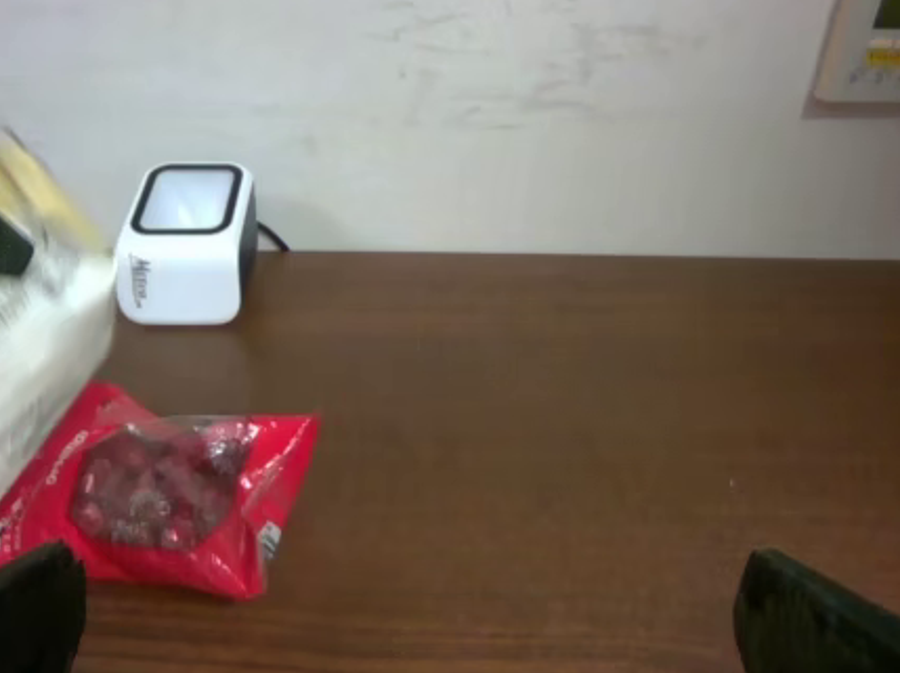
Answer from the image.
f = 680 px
fingers to the red snack bag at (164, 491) forward along the tool axis (inches):
6
the red snack bag lateral side relative to the gripper:
left
